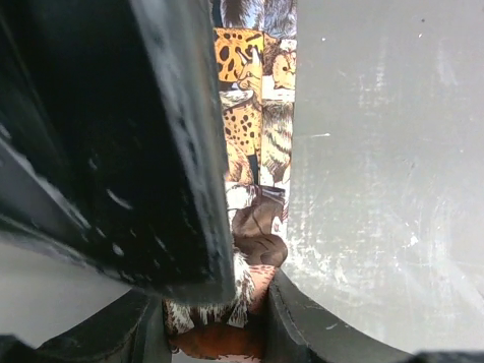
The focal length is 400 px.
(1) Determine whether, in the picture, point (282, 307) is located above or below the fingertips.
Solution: below
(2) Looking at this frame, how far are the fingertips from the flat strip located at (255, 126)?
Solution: approx. 5.5 cm
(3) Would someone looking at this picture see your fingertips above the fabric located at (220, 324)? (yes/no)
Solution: yes
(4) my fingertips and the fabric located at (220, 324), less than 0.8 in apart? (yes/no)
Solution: no
